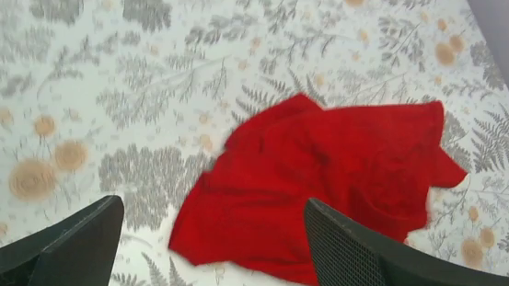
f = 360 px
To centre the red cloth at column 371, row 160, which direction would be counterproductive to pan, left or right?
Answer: left
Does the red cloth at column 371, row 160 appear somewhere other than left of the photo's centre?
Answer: yes
